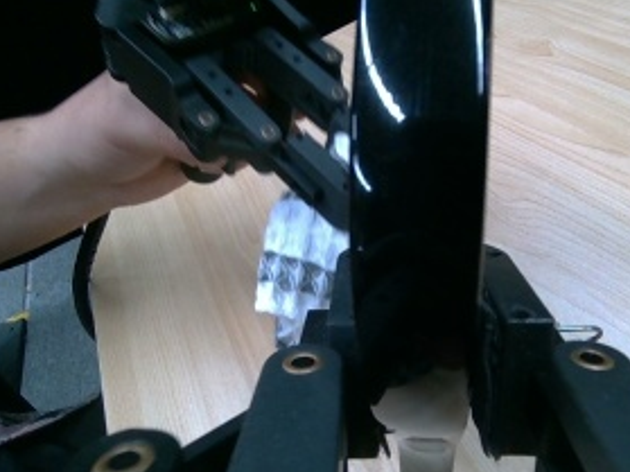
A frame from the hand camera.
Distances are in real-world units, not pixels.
distance between the spot at pixel (468, 337) and the spot at pixel (168, 123) ... 168 mm.
distance between the spot at pixel (581, 195) and the spot at pixel (116, 301) ... 327 mm.
distance between the spot at pixel (12, 321) and the spot at pixel (190, 328) ... 1439 mm.
relative depth the spot at pixel (12, 321) wrt the spot at pixel (468, 337) ... 1449 mm.
nearer to lens (the spot at pixel (190, 328) / the spot at pixel (581, 195)) ... The spot at pixel (581, 195).
